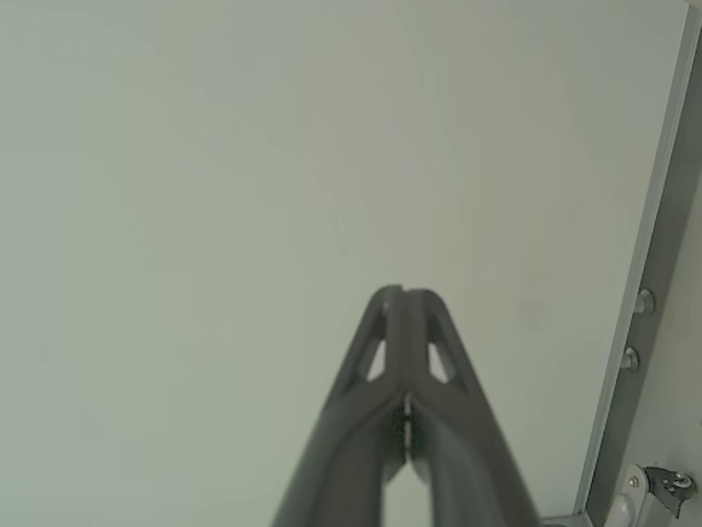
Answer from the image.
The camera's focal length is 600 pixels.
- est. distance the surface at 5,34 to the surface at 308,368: 50.5 cm
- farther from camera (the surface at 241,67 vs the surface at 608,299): The surface at 608,299
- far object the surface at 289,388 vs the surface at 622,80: The surface at 289,388
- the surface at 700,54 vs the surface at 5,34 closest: The surface at 5,34
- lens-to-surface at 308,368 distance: 79.9 cm
